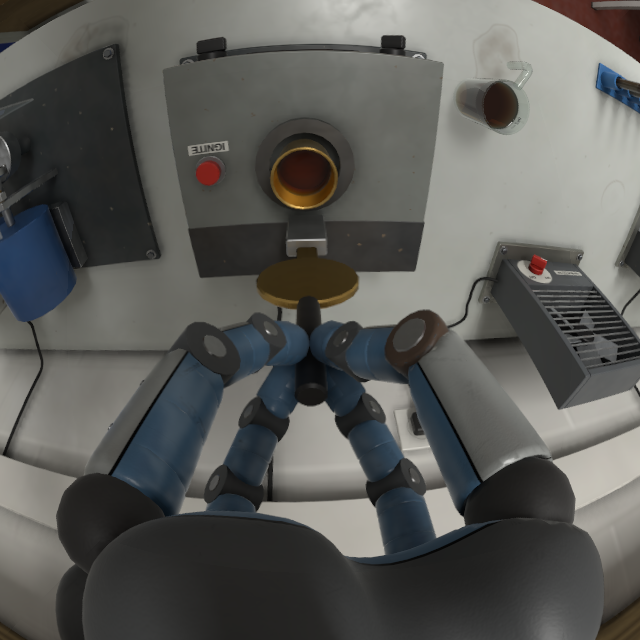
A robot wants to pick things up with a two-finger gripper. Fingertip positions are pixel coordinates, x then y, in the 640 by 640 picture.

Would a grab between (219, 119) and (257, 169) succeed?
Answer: No

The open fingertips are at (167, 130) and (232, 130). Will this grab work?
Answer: No

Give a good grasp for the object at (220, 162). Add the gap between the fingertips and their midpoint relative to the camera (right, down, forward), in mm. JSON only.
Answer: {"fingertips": [[195, 155], [227, 184]], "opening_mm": 48, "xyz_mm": [-114, -157, 300]}

